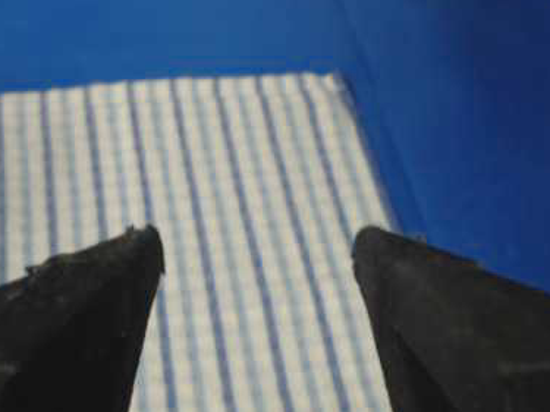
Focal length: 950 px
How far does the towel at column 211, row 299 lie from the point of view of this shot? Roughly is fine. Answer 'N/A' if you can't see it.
about 19 inches
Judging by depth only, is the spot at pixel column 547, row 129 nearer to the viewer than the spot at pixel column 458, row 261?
nope
